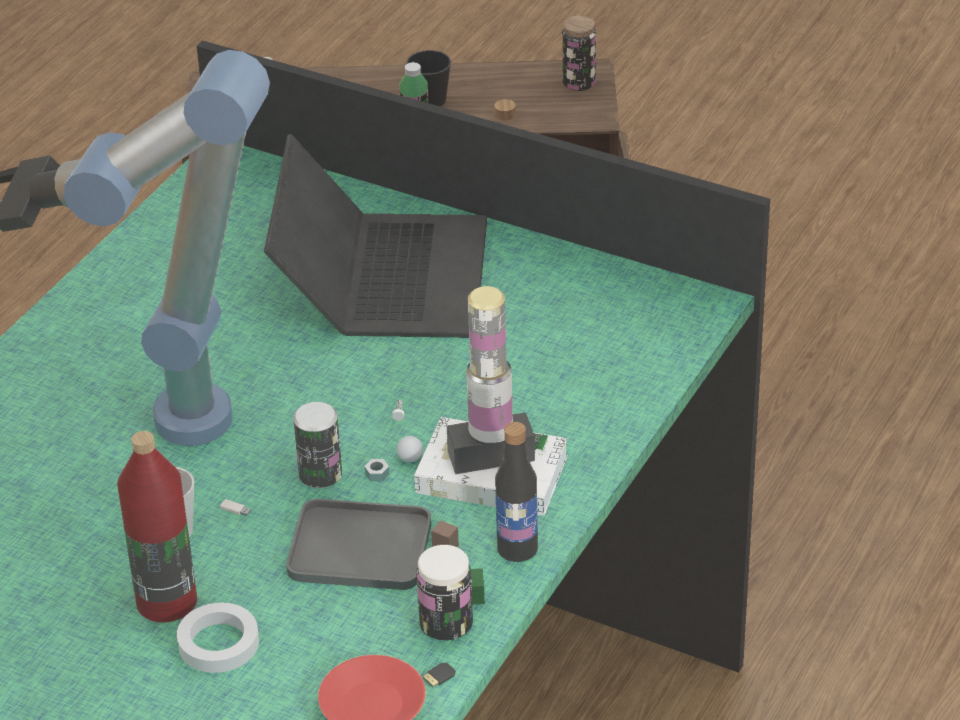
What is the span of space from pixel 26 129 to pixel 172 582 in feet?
9.25

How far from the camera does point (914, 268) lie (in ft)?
18.43

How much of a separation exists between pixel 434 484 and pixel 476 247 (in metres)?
0.60

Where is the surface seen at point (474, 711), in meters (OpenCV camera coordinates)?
(-0.010, 0.646, 4.630)

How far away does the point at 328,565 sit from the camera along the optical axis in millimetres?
3661

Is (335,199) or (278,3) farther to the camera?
(278,3)

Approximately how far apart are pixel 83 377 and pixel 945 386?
206.6cm

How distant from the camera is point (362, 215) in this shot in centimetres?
430.6

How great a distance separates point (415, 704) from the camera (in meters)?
3.43

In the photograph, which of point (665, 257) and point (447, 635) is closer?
point (447, 635)

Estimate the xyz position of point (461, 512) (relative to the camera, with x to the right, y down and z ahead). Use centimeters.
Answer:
(-2.8, 22.7, 374.5)

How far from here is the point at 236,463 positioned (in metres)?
3.84

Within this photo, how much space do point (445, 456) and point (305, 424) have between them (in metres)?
0.22

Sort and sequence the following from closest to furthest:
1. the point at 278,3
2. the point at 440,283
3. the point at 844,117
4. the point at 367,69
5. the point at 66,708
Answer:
the point at 66,708
the point at 440,283
the point at 367,69
the point at 844,117
the point at 278,3

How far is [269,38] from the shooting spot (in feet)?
21.07

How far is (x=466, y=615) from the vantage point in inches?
138.72

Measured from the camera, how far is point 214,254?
12.033ft
